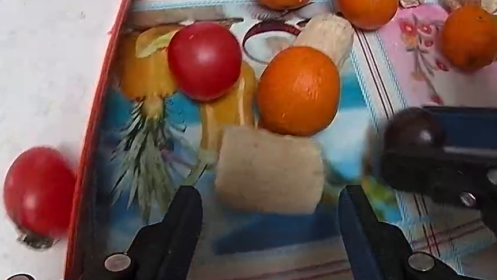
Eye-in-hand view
Which is horizontally closer to the right edge of the image, the red tomato at pixel (203, 52) or the dark purple round fruit at pixel (414, 125)?
[1] the dark purple round fruit
[2] the red tomato
-> [1] the dark purple round fruit
To wedge a folded napkin into the gap between the dark purple round fruit at pixel (414, 125) and the beige puffed block at pixel (264, 172), which side of the beige puffed block at pixel (264, 172) should it go against, from the camera's view: left or right?
[1] left
[2] right
-> [2] right
